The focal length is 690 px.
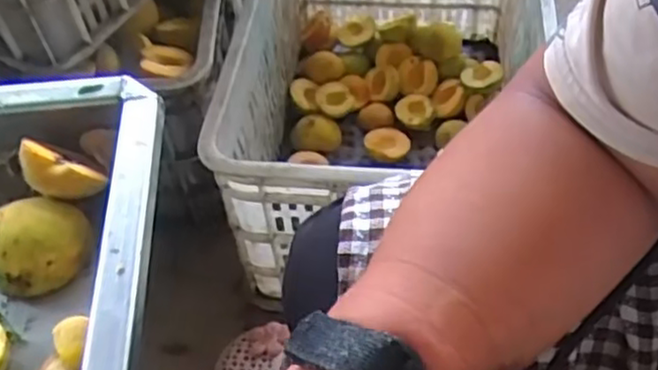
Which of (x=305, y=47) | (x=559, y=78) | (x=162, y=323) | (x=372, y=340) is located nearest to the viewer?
(x=372, y=340)

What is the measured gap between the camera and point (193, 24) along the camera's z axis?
2.722ft

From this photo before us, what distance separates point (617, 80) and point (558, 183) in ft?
0.166

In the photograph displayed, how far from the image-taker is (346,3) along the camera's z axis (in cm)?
115.4

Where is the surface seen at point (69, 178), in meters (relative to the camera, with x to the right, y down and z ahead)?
(-0.157, -0.004, 0.431)

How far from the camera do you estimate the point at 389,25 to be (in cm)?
113.6

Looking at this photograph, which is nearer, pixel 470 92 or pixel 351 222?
pixel 351 222

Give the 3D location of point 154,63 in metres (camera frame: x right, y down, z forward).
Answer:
(-0.188, -0.132, 0.755)

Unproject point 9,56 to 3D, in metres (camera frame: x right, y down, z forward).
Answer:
(-0.328, -0.134, 0.729)

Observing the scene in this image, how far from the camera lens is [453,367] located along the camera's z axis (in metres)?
0.264

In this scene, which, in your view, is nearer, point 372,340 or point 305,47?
point 372,340

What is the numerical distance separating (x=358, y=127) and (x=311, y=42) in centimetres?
19.6

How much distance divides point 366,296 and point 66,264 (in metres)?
0.225

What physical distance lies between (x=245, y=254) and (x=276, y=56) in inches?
10.87

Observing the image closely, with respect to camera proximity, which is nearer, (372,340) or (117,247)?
(372,340)

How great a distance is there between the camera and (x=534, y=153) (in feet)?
1.019

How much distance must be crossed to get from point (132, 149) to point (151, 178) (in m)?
0.028

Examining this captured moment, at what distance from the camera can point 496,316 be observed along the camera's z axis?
0.275 meters

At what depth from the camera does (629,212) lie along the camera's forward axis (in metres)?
0.310

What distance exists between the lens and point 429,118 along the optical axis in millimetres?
1040

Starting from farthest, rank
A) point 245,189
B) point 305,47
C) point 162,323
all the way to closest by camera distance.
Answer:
point 305,47 → point 162,323 → point 245,189

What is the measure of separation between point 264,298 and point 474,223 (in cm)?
61.3

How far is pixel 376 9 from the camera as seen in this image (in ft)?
3.797
